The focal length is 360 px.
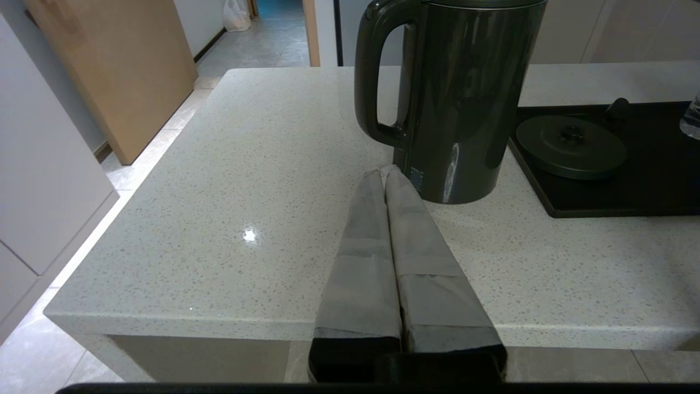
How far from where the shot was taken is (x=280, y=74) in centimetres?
78.6

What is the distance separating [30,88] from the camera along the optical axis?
148.4 centimetres

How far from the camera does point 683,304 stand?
33.5 centimetres

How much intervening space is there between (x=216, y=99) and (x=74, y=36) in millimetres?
1693

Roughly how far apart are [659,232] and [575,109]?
271mm

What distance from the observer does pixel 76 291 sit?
37.6 cm

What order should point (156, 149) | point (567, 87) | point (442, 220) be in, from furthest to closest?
point (156, 149) > point (567, 87) > point (442, 220)

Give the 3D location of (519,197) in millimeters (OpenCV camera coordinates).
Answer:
(219, -7, 457)

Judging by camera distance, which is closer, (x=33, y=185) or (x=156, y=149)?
(x=33, y=185)

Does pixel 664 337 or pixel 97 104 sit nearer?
pixel 664 337

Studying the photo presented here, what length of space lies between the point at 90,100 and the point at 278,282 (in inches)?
84.70

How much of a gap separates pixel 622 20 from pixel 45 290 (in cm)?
295.1

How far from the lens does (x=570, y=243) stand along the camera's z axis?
1.308 ft

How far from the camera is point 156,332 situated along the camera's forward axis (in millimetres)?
360

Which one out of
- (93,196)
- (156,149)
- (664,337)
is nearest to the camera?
(664,337)

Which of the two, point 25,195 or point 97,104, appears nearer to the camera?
point 25,195

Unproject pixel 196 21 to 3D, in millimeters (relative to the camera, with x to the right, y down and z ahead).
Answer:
(-1506, -1790, 3469)

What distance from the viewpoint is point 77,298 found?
1.213ft

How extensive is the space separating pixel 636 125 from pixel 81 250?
2.171 metres

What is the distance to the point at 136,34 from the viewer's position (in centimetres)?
230.3

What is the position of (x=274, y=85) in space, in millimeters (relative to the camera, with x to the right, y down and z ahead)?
(-158, -249, 748)

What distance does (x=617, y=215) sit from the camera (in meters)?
0.422

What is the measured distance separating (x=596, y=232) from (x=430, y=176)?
0.200 metres
